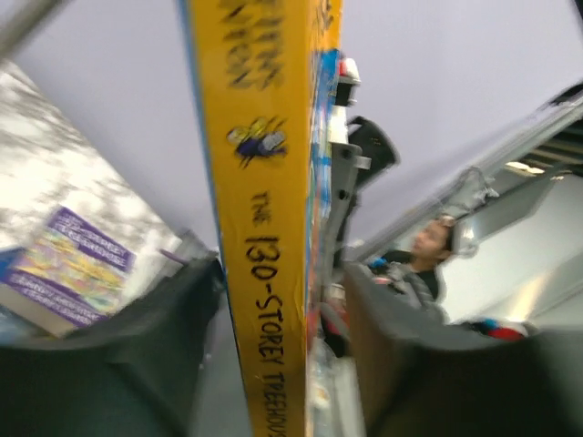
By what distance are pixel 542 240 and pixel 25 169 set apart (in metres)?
3.269

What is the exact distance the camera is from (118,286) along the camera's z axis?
20.35 inches

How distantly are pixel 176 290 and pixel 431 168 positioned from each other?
2.625ft

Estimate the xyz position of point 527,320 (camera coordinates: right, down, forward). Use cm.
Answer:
(187.3, 77.9, 283.6)

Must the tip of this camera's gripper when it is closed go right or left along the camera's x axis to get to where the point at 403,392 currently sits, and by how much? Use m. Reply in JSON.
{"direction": "right", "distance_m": 0.027}

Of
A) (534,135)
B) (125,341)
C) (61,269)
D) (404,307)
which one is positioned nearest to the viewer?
(125,341)

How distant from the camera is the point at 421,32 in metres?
0.705

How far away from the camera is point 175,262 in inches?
29.09

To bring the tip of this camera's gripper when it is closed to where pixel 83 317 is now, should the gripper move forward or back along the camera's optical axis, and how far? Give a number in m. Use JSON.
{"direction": "forward", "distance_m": 0.276}

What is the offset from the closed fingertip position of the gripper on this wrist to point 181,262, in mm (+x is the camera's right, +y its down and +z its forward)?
(-232, 65, 606)

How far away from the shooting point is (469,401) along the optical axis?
4.9 centimetres

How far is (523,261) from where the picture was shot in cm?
275.8

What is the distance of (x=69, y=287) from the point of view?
17.26 inches

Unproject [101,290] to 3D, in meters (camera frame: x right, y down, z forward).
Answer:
(-0.263, 0.092, 0.482)

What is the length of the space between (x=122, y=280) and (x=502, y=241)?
3.071 meters

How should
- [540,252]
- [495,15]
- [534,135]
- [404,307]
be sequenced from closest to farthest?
[404,307], [495,15], [534,135], [540,252]

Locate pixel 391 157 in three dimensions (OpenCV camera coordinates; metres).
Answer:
(0.095, -0.065, 0.352)

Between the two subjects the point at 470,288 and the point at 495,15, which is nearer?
the point at 495,15

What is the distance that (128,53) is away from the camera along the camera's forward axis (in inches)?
28.21

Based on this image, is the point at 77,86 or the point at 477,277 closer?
the point at 77,86

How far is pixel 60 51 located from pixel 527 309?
129.21 inches

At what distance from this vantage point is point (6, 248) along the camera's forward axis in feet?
1.431

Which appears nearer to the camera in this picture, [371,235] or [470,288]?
[371,235]

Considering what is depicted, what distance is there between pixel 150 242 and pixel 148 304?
66.3 centimetres

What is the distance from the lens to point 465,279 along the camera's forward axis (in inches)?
111.89

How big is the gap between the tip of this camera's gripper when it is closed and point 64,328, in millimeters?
378

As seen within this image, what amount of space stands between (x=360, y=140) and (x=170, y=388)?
0.982ft
